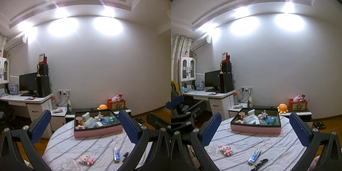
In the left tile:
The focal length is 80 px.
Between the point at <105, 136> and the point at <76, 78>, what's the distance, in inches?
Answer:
50.6 inches
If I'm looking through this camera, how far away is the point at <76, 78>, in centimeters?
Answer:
154.5 centimeters
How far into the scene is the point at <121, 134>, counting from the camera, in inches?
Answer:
13.7 inches
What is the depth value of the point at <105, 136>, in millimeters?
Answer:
357 millimeters
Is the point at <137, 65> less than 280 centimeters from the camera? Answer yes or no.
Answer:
yes
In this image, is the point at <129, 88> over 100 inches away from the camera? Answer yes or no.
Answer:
no
